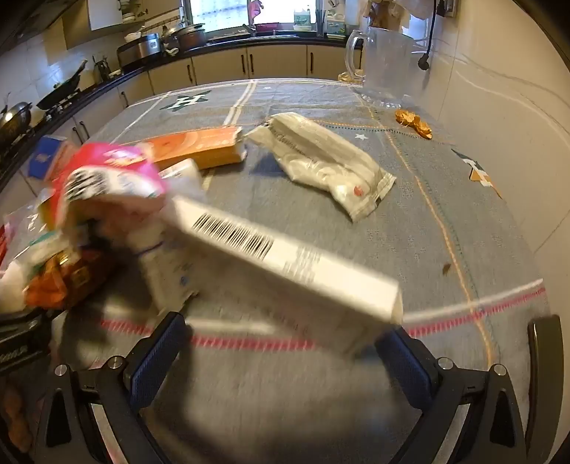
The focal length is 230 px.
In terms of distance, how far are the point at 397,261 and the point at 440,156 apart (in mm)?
150

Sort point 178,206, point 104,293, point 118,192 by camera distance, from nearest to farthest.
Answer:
point 118,192 < point 178,206 < point 104,293

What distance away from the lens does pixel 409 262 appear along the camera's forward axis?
0.128 meters

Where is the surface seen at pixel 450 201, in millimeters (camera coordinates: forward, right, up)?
(156, 141, 29)

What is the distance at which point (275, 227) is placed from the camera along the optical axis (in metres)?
0.144

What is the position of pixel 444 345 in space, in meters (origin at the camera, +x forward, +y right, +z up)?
(0.095, 0.093, -0.063)

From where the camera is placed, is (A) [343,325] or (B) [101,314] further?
(B) [101,314]

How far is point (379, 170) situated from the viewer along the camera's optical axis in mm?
159

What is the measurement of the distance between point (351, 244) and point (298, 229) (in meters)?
0.034

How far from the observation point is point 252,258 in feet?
0.254

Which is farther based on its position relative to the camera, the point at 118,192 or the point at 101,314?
the point at 101,314

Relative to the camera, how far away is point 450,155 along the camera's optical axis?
192 millimetres

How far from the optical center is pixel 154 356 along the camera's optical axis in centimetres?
6.7

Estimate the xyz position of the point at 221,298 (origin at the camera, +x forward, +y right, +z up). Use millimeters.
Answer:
(118, -35, -36)

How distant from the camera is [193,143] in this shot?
167mm

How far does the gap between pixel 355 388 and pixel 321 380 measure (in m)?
0.018

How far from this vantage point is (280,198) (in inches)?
6.19

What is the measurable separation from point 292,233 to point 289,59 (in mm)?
1467

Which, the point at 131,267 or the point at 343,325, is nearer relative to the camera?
the point at 343,325

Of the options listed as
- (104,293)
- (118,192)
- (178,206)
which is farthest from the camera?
(104,293)

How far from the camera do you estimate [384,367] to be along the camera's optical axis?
0.093m

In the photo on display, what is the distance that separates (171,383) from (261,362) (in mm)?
53

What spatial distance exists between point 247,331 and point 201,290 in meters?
0.034
